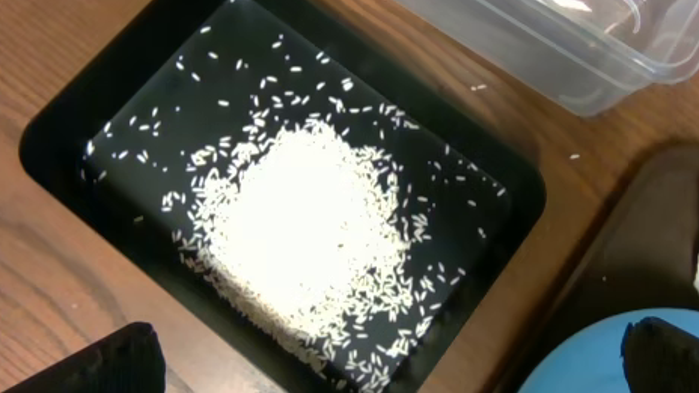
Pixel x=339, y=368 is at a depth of thirty-one centimetres.
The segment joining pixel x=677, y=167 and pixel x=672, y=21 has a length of ten centimetres.
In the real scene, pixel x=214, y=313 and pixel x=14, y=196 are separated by fifteen centimetres, point to point.
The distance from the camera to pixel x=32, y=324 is thirty-two centimetres.
